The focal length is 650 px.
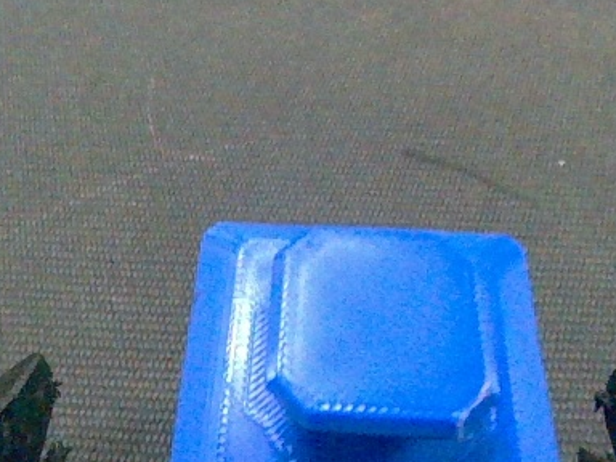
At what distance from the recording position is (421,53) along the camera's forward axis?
0.225 meters

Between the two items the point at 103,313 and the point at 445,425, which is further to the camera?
the point at 103,313

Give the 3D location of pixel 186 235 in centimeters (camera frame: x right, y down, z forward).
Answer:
(-3.3, 0.1, 17.6)

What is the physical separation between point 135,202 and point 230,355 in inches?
4.46

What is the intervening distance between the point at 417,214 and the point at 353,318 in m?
0.117

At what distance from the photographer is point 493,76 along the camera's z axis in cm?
21.9

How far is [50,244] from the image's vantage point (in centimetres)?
17.3

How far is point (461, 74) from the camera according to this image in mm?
218

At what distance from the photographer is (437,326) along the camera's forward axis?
0.222ft

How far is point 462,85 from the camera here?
0.706ft

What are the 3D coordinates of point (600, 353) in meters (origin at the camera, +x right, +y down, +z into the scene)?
(0.070, 0.030, 0.158)

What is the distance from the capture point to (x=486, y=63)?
22.2cm

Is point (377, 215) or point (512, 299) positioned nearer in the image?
point (512, 299)

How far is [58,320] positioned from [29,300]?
0.41 inches

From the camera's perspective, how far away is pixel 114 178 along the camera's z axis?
0.186 meters

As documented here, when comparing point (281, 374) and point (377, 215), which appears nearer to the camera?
point (281, 374)

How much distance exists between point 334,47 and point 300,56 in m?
0.013
